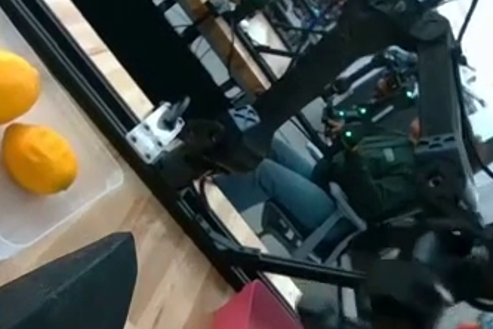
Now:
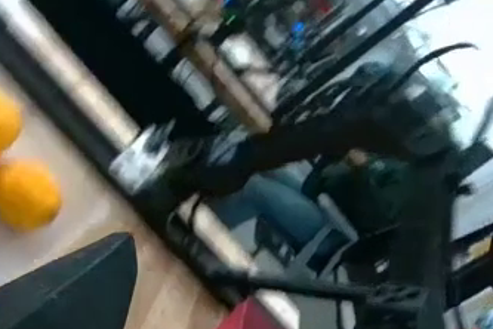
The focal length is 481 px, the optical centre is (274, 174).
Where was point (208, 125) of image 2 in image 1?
[224, 99]
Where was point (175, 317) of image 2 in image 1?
[184, 292]
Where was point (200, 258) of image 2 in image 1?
[210, 235]
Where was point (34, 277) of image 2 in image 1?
on the gripper
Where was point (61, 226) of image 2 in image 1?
[76, 192]
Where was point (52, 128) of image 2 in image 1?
[69, 95]
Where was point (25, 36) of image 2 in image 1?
[46, 0]
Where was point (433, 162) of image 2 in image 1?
moved
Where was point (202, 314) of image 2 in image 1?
[210, 291]
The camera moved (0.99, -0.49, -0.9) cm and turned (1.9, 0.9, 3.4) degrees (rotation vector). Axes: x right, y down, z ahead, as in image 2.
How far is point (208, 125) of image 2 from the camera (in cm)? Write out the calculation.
In image 1: (224, 99)
Lens distortion: small
Corrected for the turn = (224, 99) rotated by (-1.9, -0.9, -3.4) degrees = (213, 118)
Disparity in y = 118 − 125 = -7 px, too small to triangulate
Depth ≈ 159.7 cm
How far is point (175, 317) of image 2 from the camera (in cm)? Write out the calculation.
In image 1: (184, 292)
Lens distortion: small
Corrected for the turn = (184, 292) rotated by (-1.9, -0.9, -3.4) degrees = (183, 315)
Disparity in x = 183 − 175 = 8 px, too small to triangulate
Depth ≈ 60.9 cm
